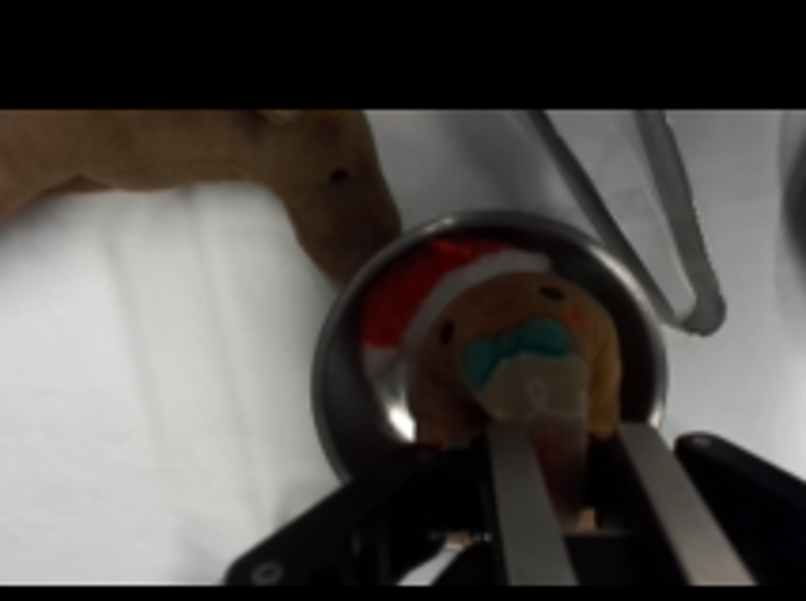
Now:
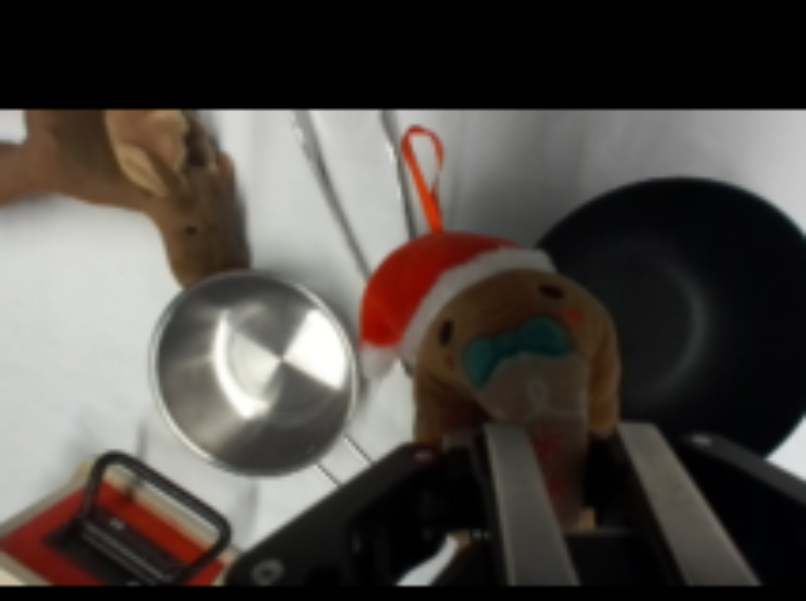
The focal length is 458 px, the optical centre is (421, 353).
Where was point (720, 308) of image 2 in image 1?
out of view
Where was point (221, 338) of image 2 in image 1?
hidden
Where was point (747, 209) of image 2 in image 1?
out of view
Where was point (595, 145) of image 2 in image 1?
out of view
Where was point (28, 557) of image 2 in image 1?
out of view
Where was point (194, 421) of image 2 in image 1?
hidden
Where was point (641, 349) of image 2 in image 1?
out of view
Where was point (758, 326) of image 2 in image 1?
out of view
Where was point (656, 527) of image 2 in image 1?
on the gripper
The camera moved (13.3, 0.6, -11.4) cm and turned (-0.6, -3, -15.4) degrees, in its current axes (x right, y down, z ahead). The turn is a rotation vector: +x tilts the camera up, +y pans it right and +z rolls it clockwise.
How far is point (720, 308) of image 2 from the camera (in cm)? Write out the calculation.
Same point in image 1: out of view, so can't triangulate
Estimated depth ≈ 28.4 cm
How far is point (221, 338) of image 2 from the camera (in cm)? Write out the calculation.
Same point in image 1: hidden, so can't triangulate
Estimated depth ≈ 32.2 cm
